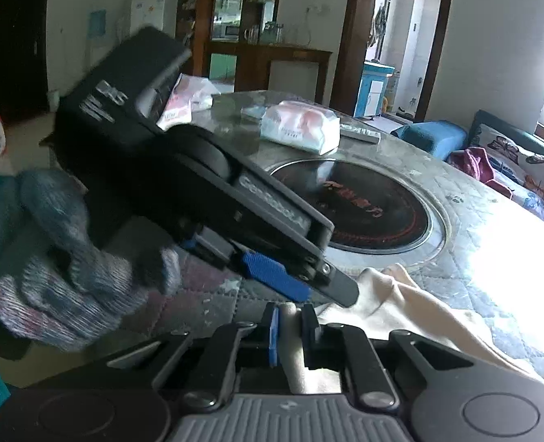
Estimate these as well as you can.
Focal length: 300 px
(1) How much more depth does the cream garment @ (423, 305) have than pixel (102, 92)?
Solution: 9.2 cm.
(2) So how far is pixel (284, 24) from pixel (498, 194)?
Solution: 263.4 cm.
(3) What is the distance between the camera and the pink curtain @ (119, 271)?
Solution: The camera can't see the pink curtain from here.
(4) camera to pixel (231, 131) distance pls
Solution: 55.4 cm.
